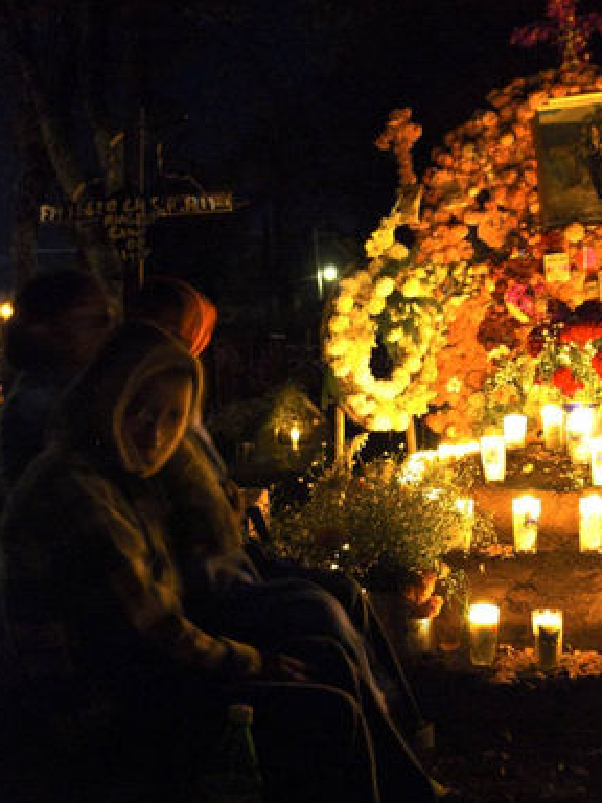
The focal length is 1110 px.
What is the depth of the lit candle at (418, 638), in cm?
566.4
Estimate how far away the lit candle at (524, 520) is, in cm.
673.4
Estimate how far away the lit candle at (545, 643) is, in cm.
551.6
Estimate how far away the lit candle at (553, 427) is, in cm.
810.2
